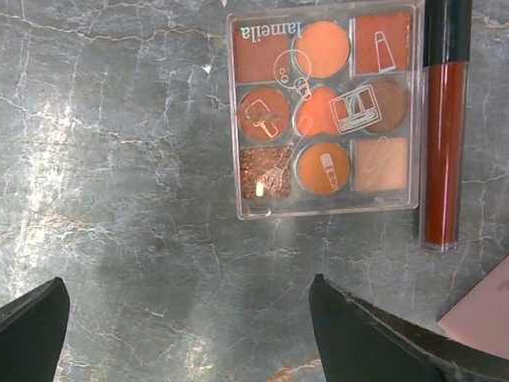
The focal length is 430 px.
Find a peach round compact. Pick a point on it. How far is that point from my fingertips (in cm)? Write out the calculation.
Where the fingertips would meet: at (188, 288), depth ~ 15.0 cm
Peach round compact: at (325, 59), depth ~ 14.9 cm
Forward = object depth - fingertip depth = 14.9 - 15.0 = -0.1 cm
Right of the fingertips ~ 4.8 cm
Down from the fingertips ~ -8.0 cm
Distance = sqrt(forward**2 + right**2 + down**2) = sqrt((-0.1)**2 + 4.8**2 + (-8.0)**2) = 9.3 cm
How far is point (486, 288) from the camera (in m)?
0.16
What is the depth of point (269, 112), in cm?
15.4
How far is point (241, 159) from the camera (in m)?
0.16
